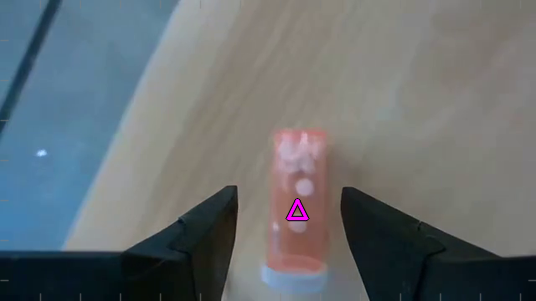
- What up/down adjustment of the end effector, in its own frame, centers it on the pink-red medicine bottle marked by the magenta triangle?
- down: 0.8 centimeters
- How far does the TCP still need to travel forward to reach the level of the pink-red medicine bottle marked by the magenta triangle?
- 0.5 centimeters
